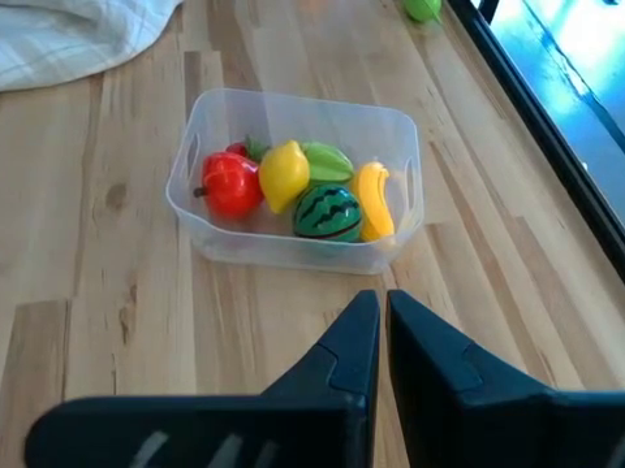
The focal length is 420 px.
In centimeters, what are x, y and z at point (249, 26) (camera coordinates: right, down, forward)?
(-8.7, -29.0, 60.0)

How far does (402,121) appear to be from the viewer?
40.1 centimetres

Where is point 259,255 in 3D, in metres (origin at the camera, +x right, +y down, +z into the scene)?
(-0.044, 0.018, 0.364)

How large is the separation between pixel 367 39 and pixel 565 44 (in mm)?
2757

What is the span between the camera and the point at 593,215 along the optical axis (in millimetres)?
437

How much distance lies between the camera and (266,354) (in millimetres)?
338

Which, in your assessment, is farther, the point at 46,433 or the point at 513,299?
the point at 513,299

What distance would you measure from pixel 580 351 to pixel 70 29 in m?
0.65

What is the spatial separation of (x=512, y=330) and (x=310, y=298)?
18.1 centimetres

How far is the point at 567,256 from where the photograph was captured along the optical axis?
413mm

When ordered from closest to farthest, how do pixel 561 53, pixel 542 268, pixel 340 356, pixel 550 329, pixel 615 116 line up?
1. pixel 340 356
2. pixel 550 329
3. pixel 542 268
4. pixel 615 116
5. pixel 561 53

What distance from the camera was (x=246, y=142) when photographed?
43.2 centimetres

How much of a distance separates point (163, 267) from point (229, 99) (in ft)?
0.55

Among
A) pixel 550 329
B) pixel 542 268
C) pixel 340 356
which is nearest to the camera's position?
pixel 340 356

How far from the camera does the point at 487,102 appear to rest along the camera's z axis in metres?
0.55

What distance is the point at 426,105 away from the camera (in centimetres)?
53.2

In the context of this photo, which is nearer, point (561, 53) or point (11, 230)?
point (11, 230)

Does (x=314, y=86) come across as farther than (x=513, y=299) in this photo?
Yes

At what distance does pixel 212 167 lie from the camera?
378 millimetres

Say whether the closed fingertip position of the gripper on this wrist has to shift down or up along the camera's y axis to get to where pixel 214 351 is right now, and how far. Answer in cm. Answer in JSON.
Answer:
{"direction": "down", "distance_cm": 7.3}

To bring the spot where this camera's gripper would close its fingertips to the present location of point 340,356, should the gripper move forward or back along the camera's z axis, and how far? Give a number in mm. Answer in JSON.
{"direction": "back", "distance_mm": 38}

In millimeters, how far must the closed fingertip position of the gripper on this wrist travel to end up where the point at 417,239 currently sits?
316

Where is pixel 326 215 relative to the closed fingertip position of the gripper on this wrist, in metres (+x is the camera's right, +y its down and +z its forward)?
(-0.007, -0.034, 0.246)

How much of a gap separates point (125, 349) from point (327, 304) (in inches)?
6.33

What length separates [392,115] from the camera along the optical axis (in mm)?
403

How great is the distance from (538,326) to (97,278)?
385 millimetres

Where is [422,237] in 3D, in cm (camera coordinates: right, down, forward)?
(11.0, 0.3, 41.4)
